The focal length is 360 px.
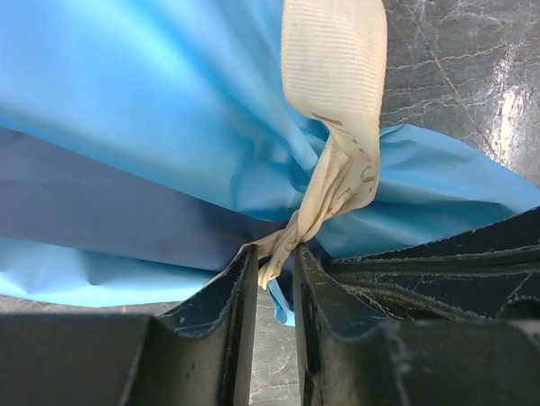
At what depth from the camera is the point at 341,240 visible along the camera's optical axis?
135 mm

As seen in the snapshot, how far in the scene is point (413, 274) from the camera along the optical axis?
10.6 cm

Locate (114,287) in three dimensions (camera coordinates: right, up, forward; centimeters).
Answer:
(-6.0, -3.3, 13.6)

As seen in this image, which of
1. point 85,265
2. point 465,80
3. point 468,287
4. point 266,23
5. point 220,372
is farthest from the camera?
point 465,80

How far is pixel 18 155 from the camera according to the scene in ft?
0.367

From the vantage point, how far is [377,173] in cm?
11.6

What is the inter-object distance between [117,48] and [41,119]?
0.030 meters

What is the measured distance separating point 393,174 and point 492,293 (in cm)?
5.9

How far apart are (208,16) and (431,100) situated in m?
0.110

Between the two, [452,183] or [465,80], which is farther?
[465,80]

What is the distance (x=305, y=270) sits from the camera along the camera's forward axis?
0.364 ft

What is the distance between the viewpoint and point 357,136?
0.344 ft

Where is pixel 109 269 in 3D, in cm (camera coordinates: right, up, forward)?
(-6.1, -2.6, 13.5)

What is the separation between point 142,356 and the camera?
0.034m

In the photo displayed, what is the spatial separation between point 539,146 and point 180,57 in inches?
6.79

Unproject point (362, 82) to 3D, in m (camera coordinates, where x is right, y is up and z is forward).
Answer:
(0.025, 0.032, 0.094)

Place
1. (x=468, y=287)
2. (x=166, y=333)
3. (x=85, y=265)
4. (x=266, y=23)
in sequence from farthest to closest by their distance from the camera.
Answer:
(x=85, y=265)
(x=266, y=23)
(x=468, y=287)
(x=166, y=333)

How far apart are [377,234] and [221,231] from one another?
0.058m

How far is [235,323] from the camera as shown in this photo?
0.254ft

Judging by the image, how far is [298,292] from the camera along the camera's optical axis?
0.393 feet

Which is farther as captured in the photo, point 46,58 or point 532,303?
point 46,58

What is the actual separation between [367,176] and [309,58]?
0.044 metres
